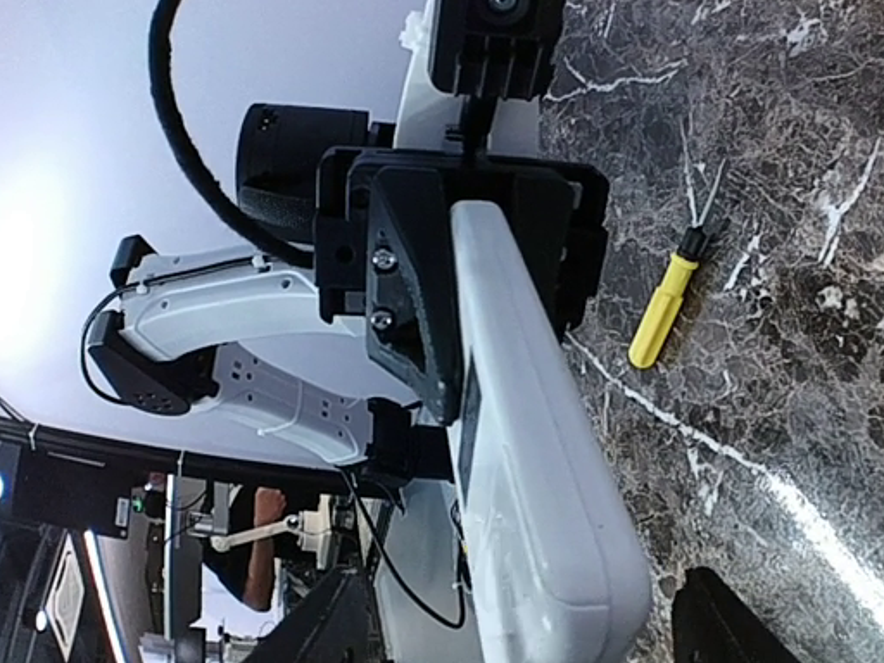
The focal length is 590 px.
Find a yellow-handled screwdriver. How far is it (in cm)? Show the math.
Location: (665, 304)
Endpoints: (637, 366), (719, 185)
Apparent span = √((719 - 637)² + (366 - 185)²) = 199 px
True span ≈ 12.9 cm
Distance = focal length × true span / apparent span = 590 × 12.9 / 199 = 38.2 cm
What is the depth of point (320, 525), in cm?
139.0
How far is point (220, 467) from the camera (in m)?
0.81
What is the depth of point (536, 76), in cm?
16.5
